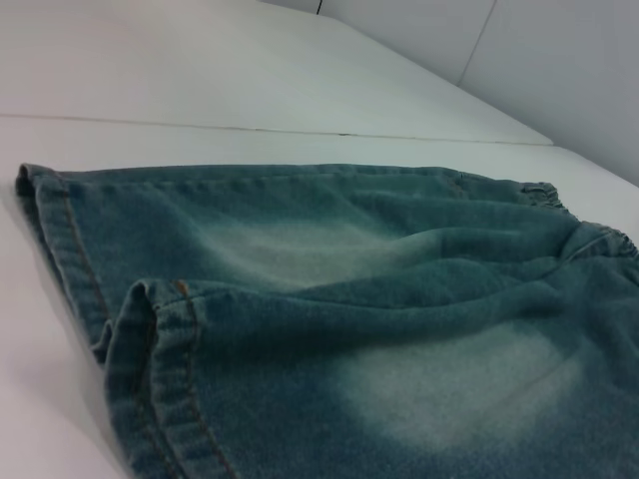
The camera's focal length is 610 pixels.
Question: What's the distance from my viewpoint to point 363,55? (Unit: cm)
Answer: 109.2 centimetres

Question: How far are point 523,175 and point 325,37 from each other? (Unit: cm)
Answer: 53.1 centimetres

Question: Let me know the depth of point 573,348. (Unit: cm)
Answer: 39.9 centimetres

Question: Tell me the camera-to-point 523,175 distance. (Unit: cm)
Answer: 74.5 centimetres

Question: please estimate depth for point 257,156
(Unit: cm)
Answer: 52.7 centimetres

